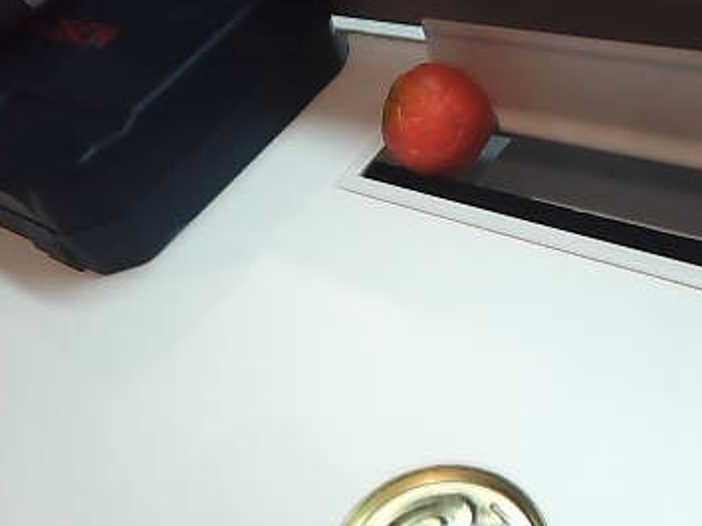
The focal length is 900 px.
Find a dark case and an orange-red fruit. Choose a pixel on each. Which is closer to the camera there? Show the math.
Dark case: at (94, 82), depth ≈ 65.2 cm
Orange-red fruit: at (439, 114), depth ≈ 56.7 cm
Comparison: 56.7 < 65.2
Closer: orange-red fruit
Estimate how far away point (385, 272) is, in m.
0.561
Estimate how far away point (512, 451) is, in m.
0.445
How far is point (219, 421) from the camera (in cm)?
52.6
